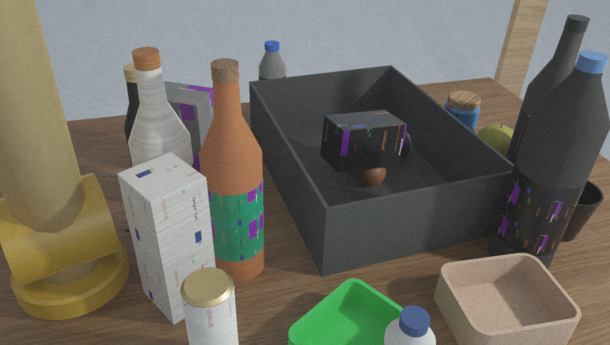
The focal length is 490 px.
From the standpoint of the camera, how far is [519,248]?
677 millimetres

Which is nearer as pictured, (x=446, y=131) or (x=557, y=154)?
(x=557, y=154)

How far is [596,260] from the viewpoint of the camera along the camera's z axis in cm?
72.8

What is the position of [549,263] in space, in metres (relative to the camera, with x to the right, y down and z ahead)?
(0.348, 0.129, 0.699)

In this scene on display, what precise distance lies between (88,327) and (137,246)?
0.396 ft

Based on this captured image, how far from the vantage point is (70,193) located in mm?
553

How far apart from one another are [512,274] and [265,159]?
452 millimetres

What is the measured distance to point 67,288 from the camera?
61.0cm

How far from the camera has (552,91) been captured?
1.942 feet

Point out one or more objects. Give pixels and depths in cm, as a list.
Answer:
- box [362,140]: 77.1 cm
- bottle [553,163]: 59.5 cm

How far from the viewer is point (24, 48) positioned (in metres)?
0.429

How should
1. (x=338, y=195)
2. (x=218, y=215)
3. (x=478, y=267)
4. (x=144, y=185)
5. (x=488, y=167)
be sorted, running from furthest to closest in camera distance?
(x=338, y=195), (x=488, y=167), (x=478, y=267), (x=218, y=215), (x=144, y=185)

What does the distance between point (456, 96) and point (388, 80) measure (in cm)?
15.8

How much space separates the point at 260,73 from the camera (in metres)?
1.000

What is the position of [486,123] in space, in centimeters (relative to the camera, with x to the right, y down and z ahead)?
(39.3, -10.5, 106.5)

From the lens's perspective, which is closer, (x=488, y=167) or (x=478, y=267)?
(x=478, y=267)

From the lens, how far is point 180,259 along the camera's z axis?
22.39 inches

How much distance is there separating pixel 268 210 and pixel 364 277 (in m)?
0.201
